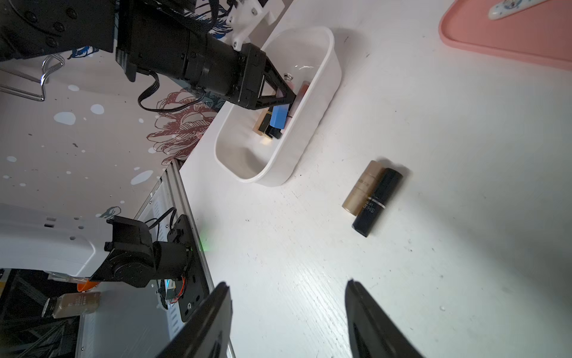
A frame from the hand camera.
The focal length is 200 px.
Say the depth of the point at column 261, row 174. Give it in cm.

27.1 cm.

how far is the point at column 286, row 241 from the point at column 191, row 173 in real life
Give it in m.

0.352 m.

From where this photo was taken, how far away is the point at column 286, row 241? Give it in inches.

11.6 in.

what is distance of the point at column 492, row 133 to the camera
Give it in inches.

7.7 in.

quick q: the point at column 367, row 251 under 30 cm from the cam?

Yes.

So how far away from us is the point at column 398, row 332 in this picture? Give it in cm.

6.5 cm.

